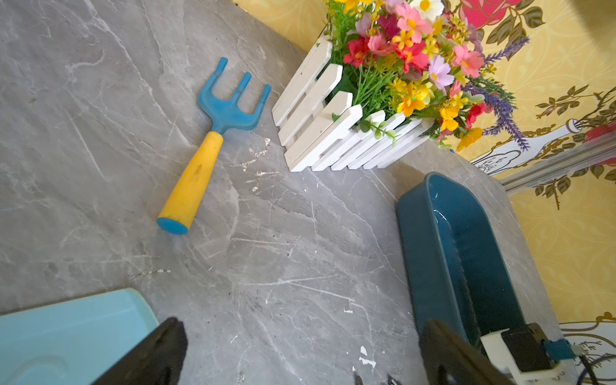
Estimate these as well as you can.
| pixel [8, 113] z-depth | 17.8 centimetres |
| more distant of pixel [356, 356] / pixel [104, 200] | pixel [356, 356] |
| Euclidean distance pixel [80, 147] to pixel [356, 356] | 31.4 centimetres |
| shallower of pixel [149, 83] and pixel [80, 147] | pixel [80, 147] |
